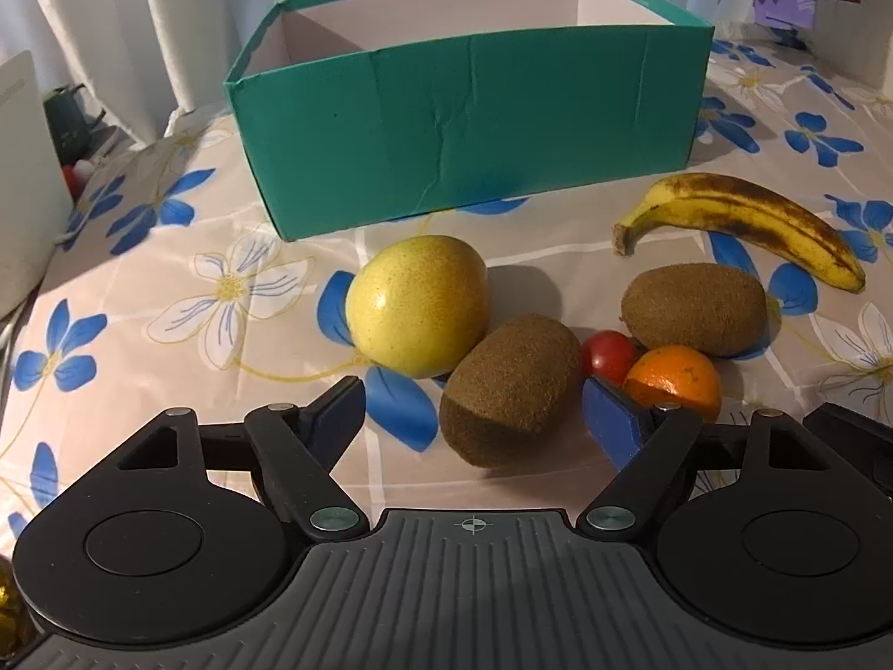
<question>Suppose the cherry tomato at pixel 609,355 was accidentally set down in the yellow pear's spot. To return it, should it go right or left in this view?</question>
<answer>right</answer>
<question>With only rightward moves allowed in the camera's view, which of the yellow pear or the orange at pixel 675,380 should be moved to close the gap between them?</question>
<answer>the yellow pear</answer>
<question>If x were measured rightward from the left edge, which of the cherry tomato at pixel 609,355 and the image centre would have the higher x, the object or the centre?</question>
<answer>the object</answer>
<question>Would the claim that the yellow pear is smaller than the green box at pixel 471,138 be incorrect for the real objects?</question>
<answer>no</answer>
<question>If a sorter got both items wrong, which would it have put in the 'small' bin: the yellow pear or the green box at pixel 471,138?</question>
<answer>the green box</answer>
